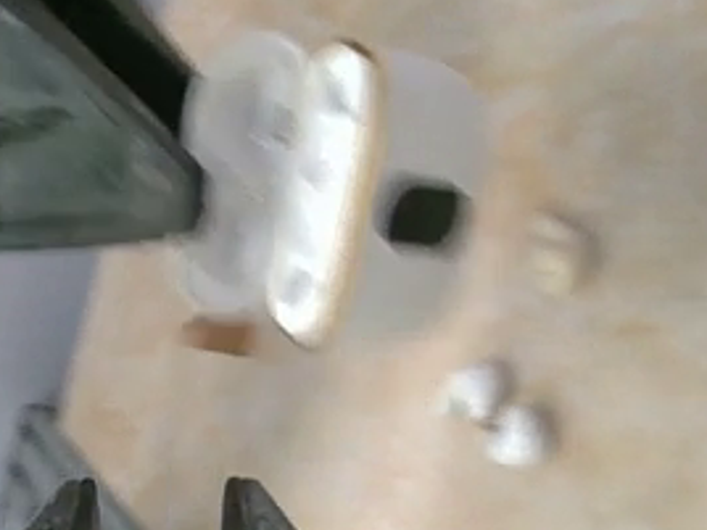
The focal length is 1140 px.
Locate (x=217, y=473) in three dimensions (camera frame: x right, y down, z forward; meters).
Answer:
(-0.063, 0.095, 0.515)

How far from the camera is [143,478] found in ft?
1.91

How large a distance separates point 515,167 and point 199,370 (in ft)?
0.73

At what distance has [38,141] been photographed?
0.22m

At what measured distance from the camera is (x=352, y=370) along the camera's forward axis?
1.439ft

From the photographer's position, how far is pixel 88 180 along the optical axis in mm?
217

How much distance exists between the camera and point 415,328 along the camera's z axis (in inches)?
8.49

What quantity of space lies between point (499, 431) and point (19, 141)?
0.19 m

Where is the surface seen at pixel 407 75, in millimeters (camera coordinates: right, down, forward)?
(8, -32, 201)

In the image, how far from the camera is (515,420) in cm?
35.7

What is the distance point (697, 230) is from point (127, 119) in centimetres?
16.9

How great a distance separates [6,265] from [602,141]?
476 millimetres

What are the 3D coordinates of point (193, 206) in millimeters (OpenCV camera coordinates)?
(-29, -10, 205)

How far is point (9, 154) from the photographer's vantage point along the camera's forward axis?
0.23 metres

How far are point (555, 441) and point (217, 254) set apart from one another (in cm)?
16.6

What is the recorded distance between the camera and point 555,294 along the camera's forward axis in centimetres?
35.3

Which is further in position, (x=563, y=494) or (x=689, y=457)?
(x=563, y=494)

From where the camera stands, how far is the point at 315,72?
206mm

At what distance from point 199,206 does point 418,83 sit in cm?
4.4
